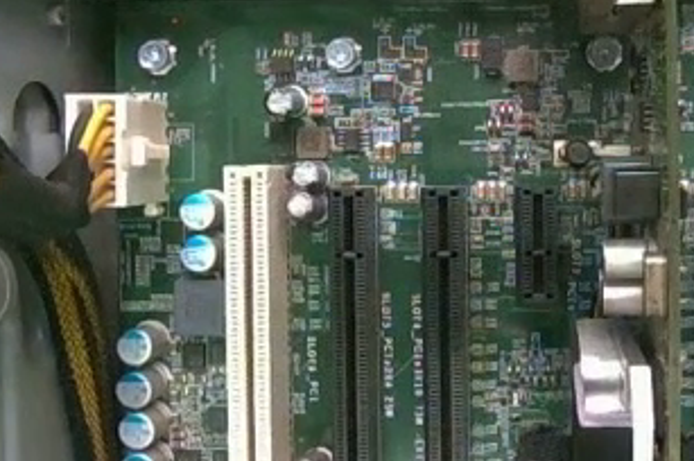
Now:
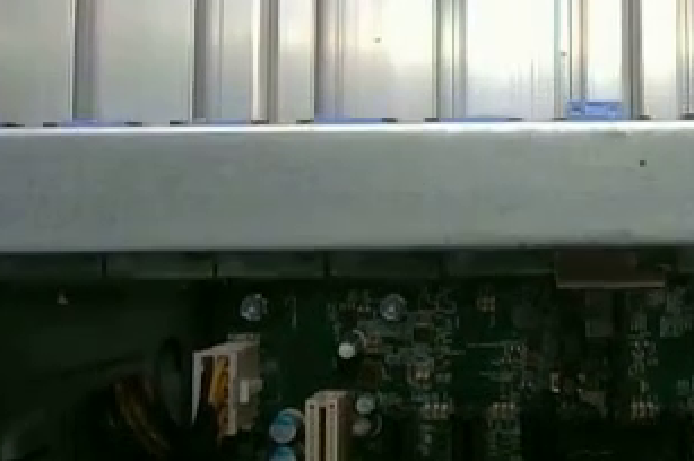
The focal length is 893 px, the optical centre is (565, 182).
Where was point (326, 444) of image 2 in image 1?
[252, 225]
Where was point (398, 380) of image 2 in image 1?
[353, 151]
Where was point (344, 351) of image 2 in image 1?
[275, 103]
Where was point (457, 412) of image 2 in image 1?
[430, 192]
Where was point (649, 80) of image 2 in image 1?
out of view
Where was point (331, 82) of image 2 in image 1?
out of view
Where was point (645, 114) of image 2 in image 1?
out of view
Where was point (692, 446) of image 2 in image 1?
out of view
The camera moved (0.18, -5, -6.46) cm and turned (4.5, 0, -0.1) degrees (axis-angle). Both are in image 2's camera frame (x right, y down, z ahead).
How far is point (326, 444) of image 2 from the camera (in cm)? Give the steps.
Same point in image 1: (252, 225)
Lens distortion: small
With the camera's turn undone = (252, 225) rotated by (-4.5, 0, 0.1) degrees = (250, 295)
Shift in y = 295 - 444 = -149 px
Pixels from centre = 295 - 182 = 113 px
Depth = (focal length · move down - pixels from centre · move ahead) / shift = (893 · (-5) - 113 · (-6.46)) / (-149) = (-4465 - (-729.98)) / (-149) = -3735.02 / (-149) = 25.1 cm
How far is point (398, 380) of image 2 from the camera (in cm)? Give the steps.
Same point in image 1: (353, 151)
Lens distortion: small
With the camera's turn undone = (353, 151) rotated by (-4.5, 0, 0.1) degrees = (353, 221)
Shift in y = 221 - 380 = -159 px
Pixels from centre = 221 - 182 = 39 px
Depth = (focal length · move down - pixels from centre · move ahead) / shift = (893 · (-5) - 39 · (-6.46)) / (-159) = (-4465 - (-251.94)) / (-159) = -4213.06 / (-159) = 26.5 cm
